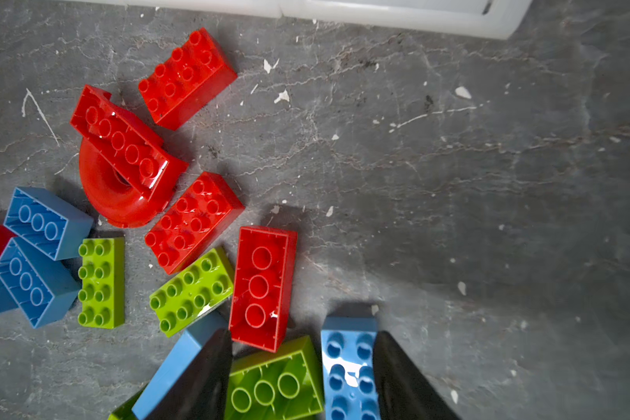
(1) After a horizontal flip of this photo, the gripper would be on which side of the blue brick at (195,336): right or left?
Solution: left
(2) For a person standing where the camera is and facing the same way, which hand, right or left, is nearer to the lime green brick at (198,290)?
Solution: left
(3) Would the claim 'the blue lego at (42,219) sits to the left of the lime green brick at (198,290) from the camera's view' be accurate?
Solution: yes
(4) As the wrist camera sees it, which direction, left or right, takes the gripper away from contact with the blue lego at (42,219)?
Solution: right
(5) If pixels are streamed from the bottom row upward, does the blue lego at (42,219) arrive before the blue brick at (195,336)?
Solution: no
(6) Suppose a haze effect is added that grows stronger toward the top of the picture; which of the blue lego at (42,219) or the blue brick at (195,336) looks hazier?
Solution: the blue lego
